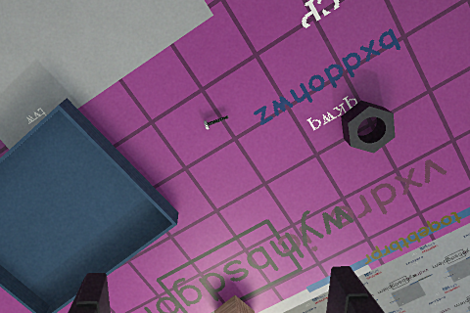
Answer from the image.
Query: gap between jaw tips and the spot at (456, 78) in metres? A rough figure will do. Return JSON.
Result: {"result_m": 0.26}
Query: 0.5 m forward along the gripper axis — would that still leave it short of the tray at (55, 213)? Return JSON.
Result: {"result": false}
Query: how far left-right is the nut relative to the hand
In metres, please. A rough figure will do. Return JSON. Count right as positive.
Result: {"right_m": 0.13}
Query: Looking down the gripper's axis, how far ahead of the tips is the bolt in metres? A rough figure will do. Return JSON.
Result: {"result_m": 0.19}
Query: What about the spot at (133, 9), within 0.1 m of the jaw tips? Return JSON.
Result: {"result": false}
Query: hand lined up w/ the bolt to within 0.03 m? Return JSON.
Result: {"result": true}
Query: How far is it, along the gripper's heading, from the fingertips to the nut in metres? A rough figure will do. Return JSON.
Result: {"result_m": 0.18}
